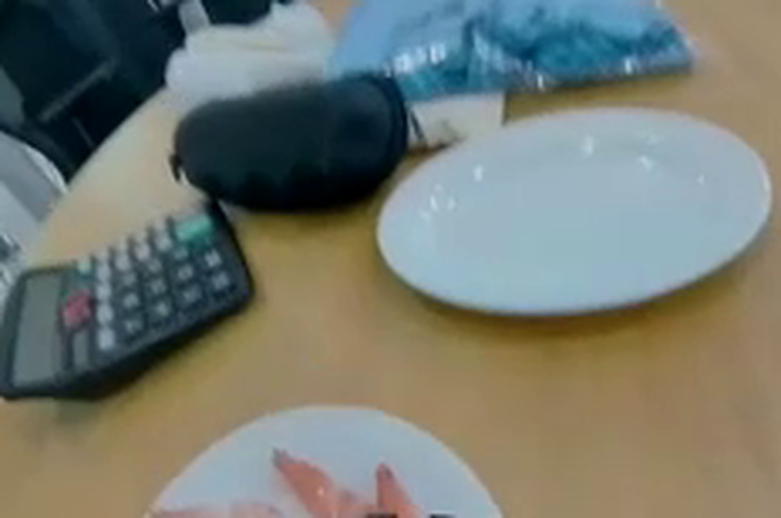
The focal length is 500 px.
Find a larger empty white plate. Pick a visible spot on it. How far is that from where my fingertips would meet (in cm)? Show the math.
Where the fingertips would meet: pixel (390, 505), depth ~ 10.7 cm
Larger empty white plate: pixel (573, 220), depth ~ 22.2 cm
Ahead = object depth - fingertip depth = 22.2 - 10.7 = 11.5 cm
Right of the fingertips ~ 7.5 cm
Down from the fingertips ~ -7.4 cm
Distance = sqrt(ahead**2 + right**2 + down**2) = sqrt(11.5**2 + 7.5**2 + (-7.4)**2) = 15.6 cm
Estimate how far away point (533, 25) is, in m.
0.293
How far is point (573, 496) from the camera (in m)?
0.150
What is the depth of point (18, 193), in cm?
171.4
